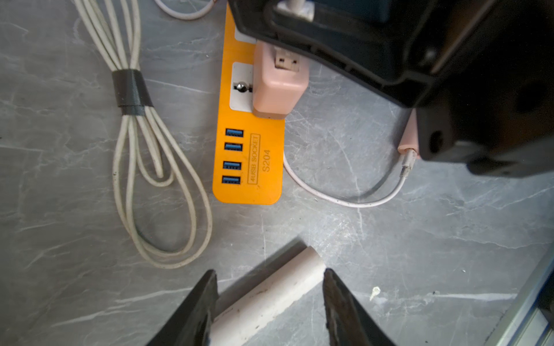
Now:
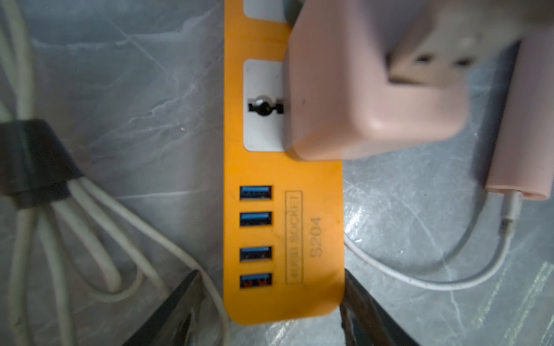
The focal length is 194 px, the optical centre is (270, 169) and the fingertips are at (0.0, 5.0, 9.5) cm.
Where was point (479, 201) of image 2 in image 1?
[394, 158]
